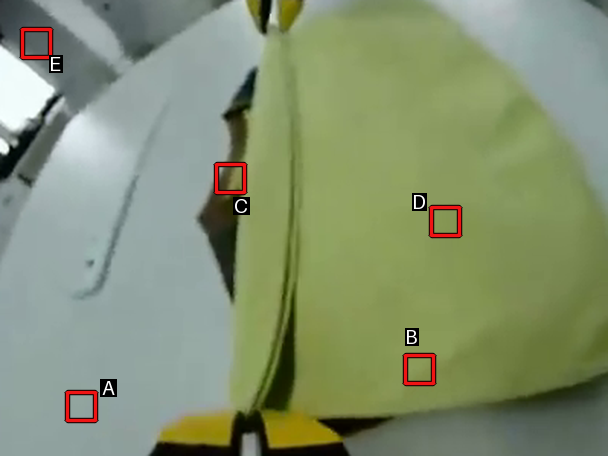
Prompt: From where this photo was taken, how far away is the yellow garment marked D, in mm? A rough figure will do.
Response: 130 mm

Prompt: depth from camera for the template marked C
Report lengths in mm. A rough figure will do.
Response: 217 mm

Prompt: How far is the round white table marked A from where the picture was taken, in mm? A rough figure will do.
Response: 176 mm

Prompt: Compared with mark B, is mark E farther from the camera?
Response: yes

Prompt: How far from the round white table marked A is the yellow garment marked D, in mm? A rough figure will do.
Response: 270 mm

